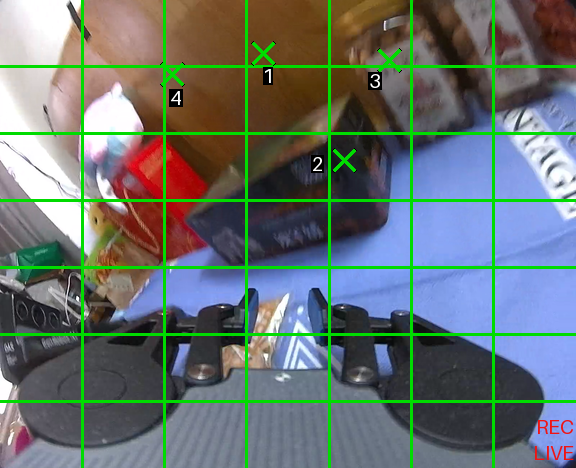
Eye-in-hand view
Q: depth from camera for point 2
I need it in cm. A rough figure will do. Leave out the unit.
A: 17
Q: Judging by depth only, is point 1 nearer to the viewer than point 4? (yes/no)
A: yes
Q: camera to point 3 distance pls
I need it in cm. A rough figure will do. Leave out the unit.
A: 19
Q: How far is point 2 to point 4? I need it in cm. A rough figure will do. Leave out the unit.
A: 35
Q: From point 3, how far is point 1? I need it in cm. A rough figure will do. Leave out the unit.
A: 19
